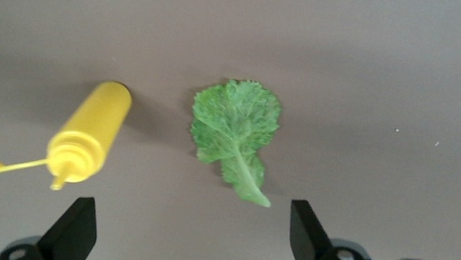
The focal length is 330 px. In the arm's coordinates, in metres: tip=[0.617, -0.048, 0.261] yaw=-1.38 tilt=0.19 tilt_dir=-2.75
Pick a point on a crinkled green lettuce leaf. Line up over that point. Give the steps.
Crinkled green lettuce leaf: pixel (236, 126)
Where the gripper would land: (198, 72)
Gap right in the image ≈ 0.044 m
Gap up in the image ≈ -0.064 m
Image right, in the arm's axes = (cos(yaw), sin(yaw)) = (cos(-1.38), sin(-1.38)) = (0.190, -0.982)
Image up, in the arm's axes = (-sin(yaw), cos(yaw)) = (0.982, 0.190)
Move = gap right × image right + gap up × image up = 0.044 × (0.190, -0.982) + (-0.064) × (0.982, 0.190) = (-0.054, -0.055) m
Target = tip + move = (0.617, -0.048) + (-0.054, -0.055) = (0.563, -0.103) m
Distance to move = √((-0.054)² + (-0.055)²) = 0.077 m
Lined up to begin with (within 0.02 m)? 0.077 ≥ 0.02, so no
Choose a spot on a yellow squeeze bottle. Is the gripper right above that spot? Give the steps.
Yellow squeeze bottle: pixel (91, 133)
Where the gripper would land: (198, 72)
Gap right in the image ≈ -0.093 m
Gap up in the image ≈ -0.018 m
Image right, in the arm's axes = (cos(yaw), sin(yaw)) = (cos(-1.38), sin(-1.38)) = (0.190, -0.982)
Image up, in the arm's axes = (-sin(yaw), cos(yaw)) = (0.982, 0.190)
Move = gap right × image right + gap up × image up = -0.093 × (0.190, -0.982) + (-0.018) × (0.982, 0.190) = (-0.035, 0.088) m
Target = tip + move = (0.617, -0.048) + (-0.035, 0.088) = (0.582, 0.040) m
Distance to move = √((-0.035)² + 0.088²) = 0.095 m
Lined up (within 0.02 m)? 0.095 ≥ 0.02, so no
